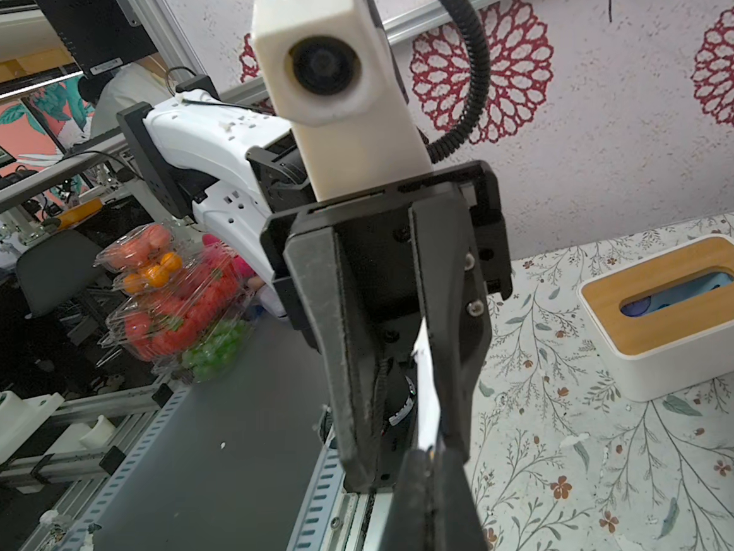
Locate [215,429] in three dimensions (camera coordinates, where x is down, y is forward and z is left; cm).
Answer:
(21.1, 69.9, 21.8)

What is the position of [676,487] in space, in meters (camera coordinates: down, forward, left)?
(0.166, 0.334, -0.261)

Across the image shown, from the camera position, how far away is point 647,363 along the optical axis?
1.216ft

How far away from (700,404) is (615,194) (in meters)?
0.362

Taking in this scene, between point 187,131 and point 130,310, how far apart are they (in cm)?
49.1

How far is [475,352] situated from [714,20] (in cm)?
62.4

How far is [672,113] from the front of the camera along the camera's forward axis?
1.764 ft

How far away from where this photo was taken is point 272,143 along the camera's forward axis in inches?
12.61

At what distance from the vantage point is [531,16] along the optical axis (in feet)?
1.717

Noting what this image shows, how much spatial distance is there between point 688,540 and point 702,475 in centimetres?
5.3

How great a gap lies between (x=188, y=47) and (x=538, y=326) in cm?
66.5

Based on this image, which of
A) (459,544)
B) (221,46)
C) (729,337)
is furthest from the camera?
(221,46)

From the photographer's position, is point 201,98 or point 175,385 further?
point 175,385

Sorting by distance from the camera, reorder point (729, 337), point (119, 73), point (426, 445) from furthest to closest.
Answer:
point (119, 73)
point (729, 337)
point (426, 445)

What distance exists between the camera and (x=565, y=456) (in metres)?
0.401

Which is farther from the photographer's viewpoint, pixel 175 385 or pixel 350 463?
pixel 175 385

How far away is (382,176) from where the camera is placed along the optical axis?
173 mm

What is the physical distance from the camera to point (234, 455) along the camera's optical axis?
2.090 feet

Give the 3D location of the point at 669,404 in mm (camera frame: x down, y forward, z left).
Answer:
(118, 384, -297)

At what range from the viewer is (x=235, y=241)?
48.6 centimetres

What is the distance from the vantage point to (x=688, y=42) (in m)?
0.484

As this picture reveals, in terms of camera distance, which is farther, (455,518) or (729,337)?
(729,337)

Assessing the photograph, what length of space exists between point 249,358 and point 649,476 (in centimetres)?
64.2
